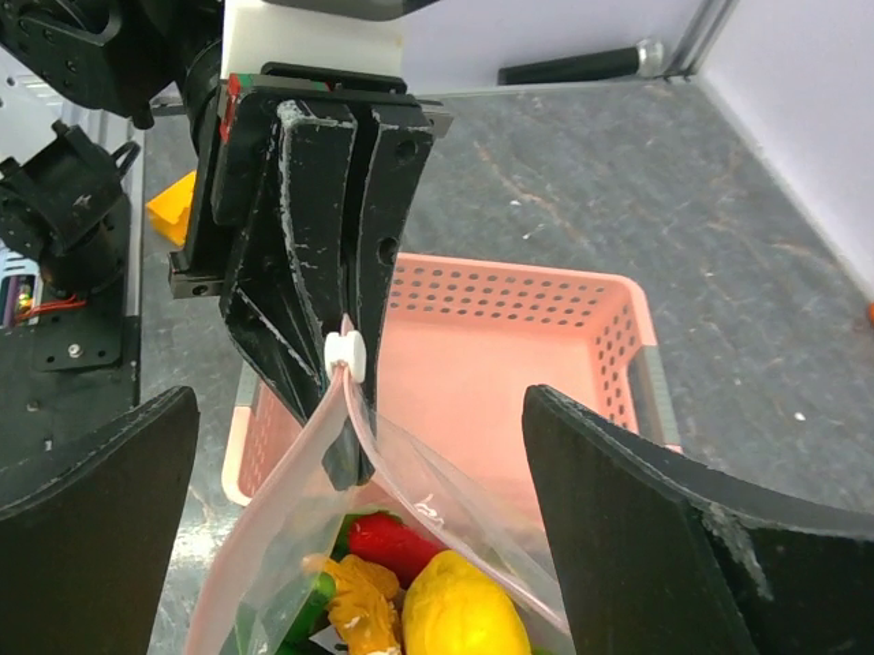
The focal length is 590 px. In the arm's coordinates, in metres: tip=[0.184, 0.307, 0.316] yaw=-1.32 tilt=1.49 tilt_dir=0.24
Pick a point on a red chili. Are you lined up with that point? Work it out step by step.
Red chili: at (387, 545)
Spot straight below the gripper: (347, 474)
Offset right in the image ≈ 0.027 m
Offset up in the image ≈ 0.009 m (measured in the arm's xy plane; from this camera angle, the point appears below the landing spot)
Image right, in the arm's axes = (cos(yaw), sin(yaw)) = (cos(-1.32), sin(-1.32)) = (0.248, -0.969)
Image up, in the arm's axes = (-sin(yaw), cos(yaw)) = (0.969, 0.248)
Move = offset right · image right + offset up · image up = 0.027 · (0.248, -0.969) + 0.009 · (0.969, 0.248) = (0.015, -0.024) m
Goal = tip + move = (0.184, 0.307) + (0.015, -0.024) = (0.199, 0.283) m
Length of the move = √(0.015² + (-0.024)²) = 0.028 m
Lined up (within 0.02 m)? 0.028 ≥ 0.02, so no
